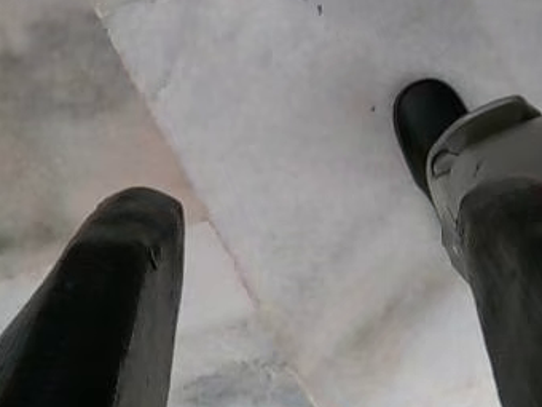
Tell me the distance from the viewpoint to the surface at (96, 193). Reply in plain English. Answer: The photo places the surface at (96, 193) at a depth of 25.9 in.
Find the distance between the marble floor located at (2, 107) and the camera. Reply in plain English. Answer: The camera's distance to the marble floor located at (2, 107) comes out to 25.6 in.
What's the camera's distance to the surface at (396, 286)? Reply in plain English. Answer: The scene depth at the surface at (396, 286) is 25.3 in.
